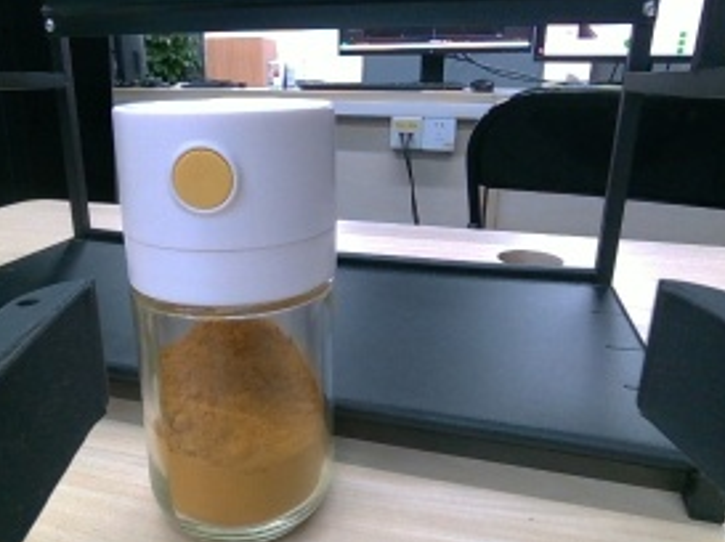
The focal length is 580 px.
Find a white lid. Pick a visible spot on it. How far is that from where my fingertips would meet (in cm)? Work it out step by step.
Where the fingertips would meet: pixel (364, 307), depth ~ 11.2 cm
White lid: pixel (227, 160), depth ~ 13.2 cm
Ahead = object depth - fingertip depth = 13.2 - 11.2 = 2.0 cm
Right of the fingertips ~ -3.0 cm
Down from the fingertips ~ -3.2 cm
Straight-line distance = sqrt(ahead**2 + right**2 + down**2) = sqrt(2.0**2 + (-3.0)**2 + (-3.2)**2) = 4.8 cm
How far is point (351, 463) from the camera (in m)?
0.234
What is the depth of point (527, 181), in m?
0.997
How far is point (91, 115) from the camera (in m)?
1.557
